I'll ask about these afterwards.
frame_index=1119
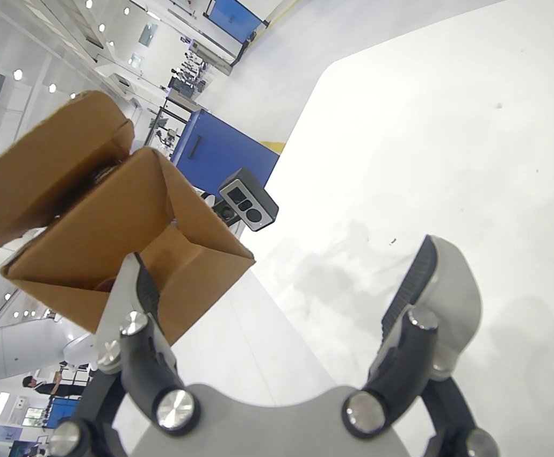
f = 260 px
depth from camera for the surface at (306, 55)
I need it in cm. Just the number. 264.5
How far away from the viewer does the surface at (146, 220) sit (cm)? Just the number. 13.4
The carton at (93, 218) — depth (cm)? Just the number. 11.4
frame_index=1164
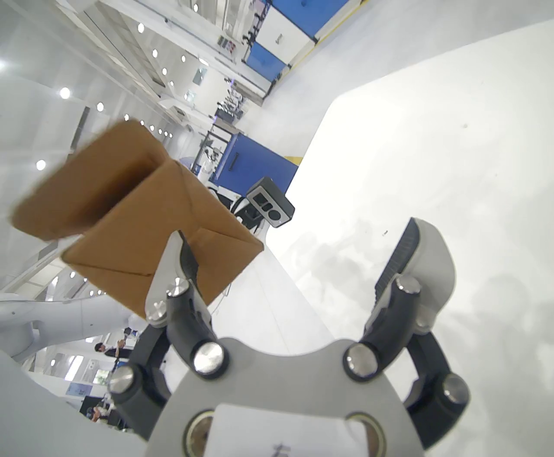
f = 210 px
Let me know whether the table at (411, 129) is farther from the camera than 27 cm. Yes.
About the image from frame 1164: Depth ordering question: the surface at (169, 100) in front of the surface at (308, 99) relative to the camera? No.
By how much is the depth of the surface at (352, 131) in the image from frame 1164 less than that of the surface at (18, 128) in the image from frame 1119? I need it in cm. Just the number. 375.2
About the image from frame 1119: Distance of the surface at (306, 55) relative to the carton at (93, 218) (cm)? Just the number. 310.4
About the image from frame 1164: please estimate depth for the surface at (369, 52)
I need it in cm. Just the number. 201.8
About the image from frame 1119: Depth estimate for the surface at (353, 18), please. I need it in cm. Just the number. 213.2
